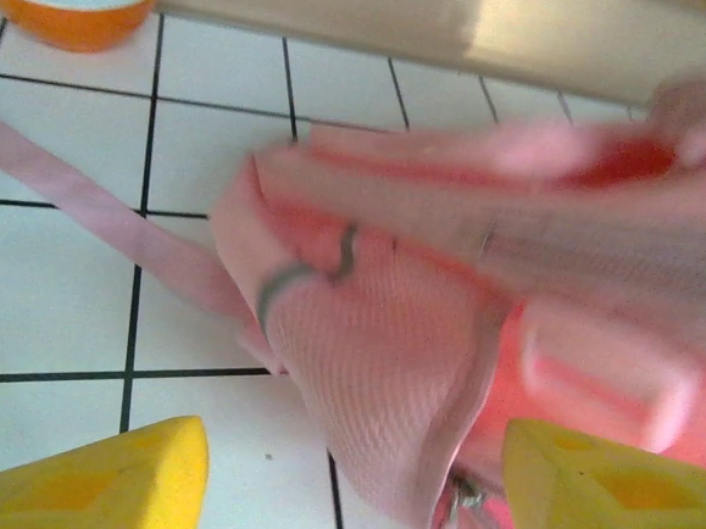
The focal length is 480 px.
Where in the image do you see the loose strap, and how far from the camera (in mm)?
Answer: (x=81, y=209), 274 mm
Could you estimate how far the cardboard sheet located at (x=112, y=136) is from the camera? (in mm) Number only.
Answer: not in the image
